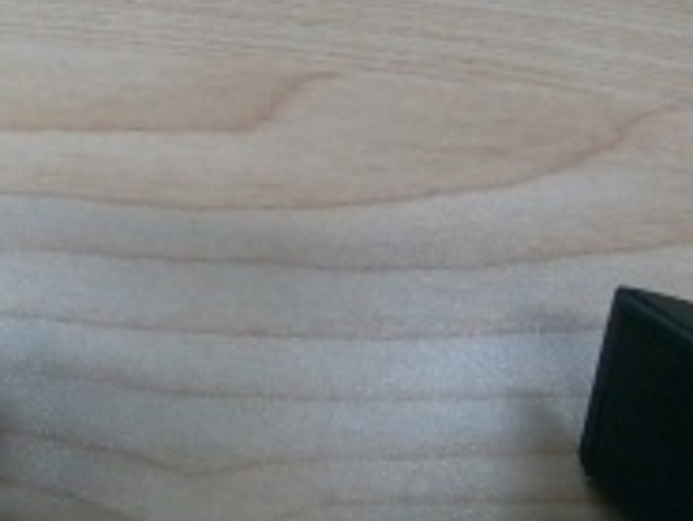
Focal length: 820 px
What is the direct line distance between pixel (616,230) and pixel (279,436) in cm? Reply in plain English. Best guess: 6 centimeters.
Along the viewing direction, how far away is pixel (279,436) in cm? Reply in plain English. I'd estimate 10 centimeters.
Figure out whether pixel (43,474) or pixel (368,84) is nearer the camera. Reply in plain English. Pixel (43,474), I think.
Please verify whether the lens is less than 30 centimeters from pixel (597,31). Yep.
